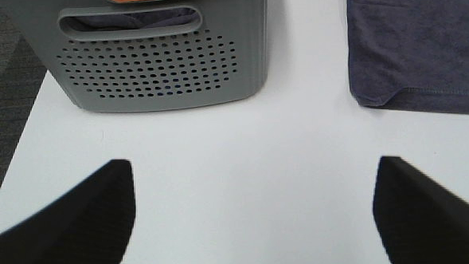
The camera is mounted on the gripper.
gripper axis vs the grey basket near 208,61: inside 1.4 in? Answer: no
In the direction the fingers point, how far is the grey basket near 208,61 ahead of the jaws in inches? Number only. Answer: 10.6
